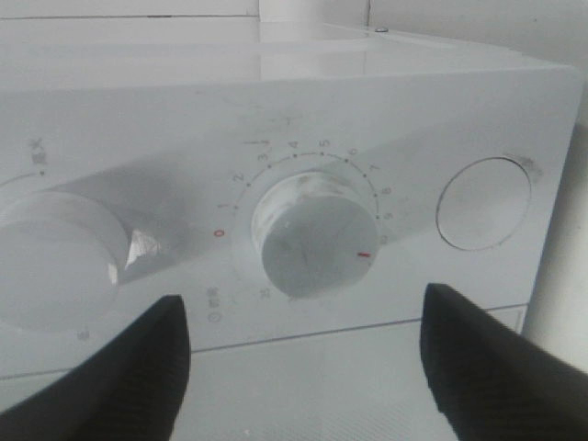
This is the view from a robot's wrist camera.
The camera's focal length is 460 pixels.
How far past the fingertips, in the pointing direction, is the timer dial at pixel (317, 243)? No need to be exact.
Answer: 0.02 m
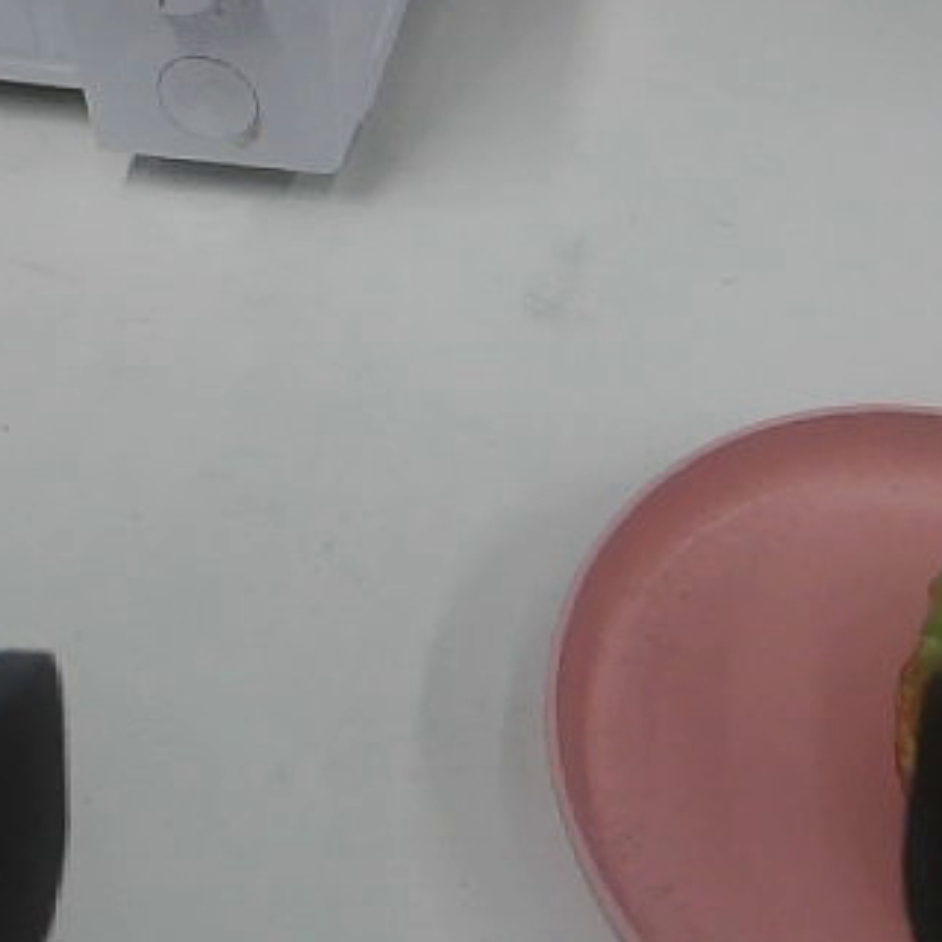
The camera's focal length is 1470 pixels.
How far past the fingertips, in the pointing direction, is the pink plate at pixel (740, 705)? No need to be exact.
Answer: 0.23 m
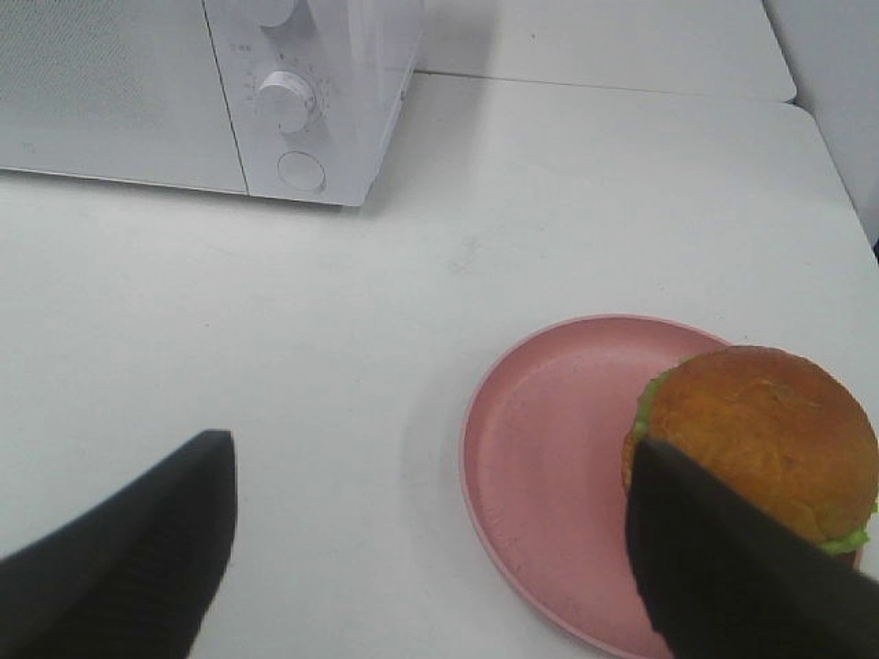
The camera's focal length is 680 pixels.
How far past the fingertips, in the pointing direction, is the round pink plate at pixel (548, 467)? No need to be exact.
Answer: 0.22 m
